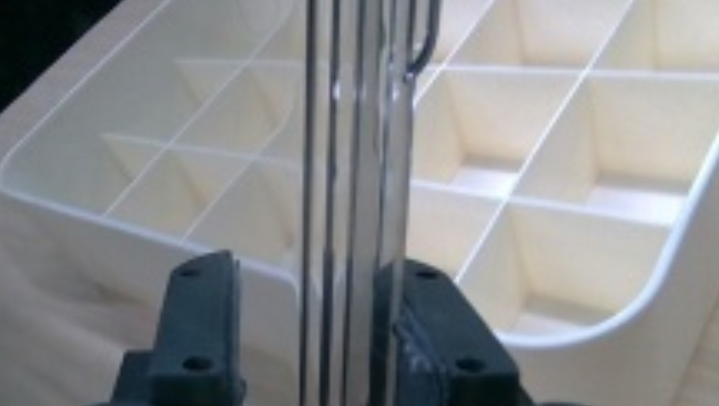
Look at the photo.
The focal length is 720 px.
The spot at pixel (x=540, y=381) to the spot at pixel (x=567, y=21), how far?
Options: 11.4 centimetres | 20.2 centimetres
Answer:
20.2 centimetres
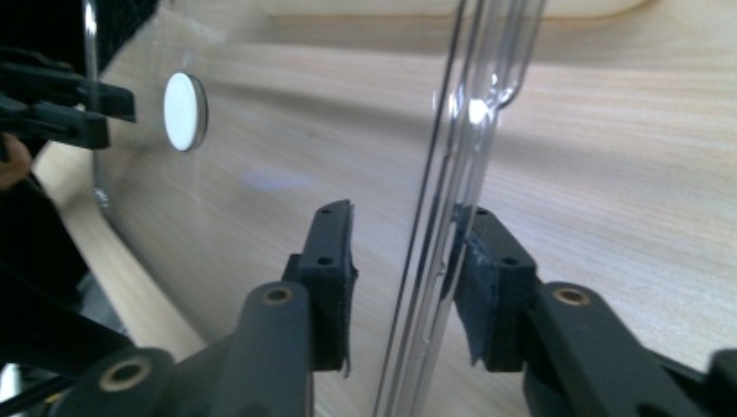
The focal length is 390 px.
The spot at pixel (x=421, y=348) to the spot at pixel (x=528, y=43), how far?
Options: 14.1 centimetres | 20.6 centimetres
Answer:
14.1 centimetres
